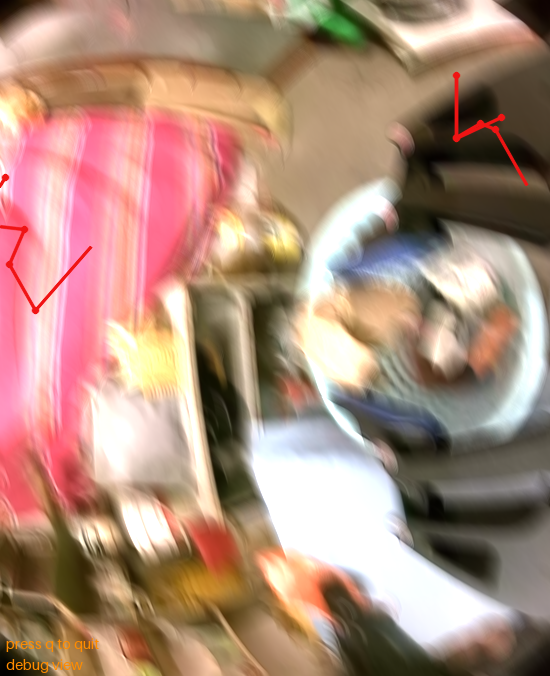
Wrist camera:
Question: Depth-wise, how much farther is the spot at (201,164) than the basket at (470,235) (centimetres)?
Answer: 80.9 centimeters.

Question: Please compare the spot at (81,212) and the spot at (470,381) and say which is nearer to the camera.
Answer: Closer: the spot at (470,381)

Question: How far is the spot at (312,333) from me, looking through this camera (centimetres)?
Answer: About 12.4 centimeters from the camera.

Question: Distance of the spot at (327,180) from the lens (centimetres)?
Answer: That's 88.9 centimeters.

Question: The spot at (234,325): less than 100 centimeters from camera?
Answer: yes

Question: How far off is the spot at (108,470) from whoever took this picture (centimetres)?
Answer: About 67.5 centimeters from the camera.

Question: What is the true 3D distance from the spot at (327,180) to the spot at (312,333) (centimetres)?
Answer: Around 99.3 centimeters.

